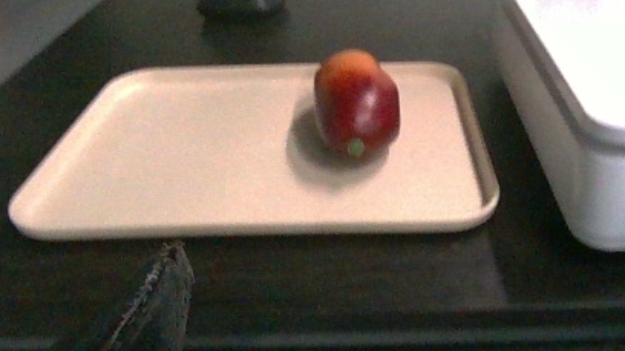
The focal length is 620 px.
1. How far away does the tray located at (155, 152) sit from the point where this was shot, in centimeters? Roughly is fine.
45
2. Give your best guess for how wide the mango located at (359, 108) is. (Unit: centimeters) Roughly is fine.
6
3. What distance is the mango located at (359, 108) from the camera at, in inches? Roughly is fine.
16
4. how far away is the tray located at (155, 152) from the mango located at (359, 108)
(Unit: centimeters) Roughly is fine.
16
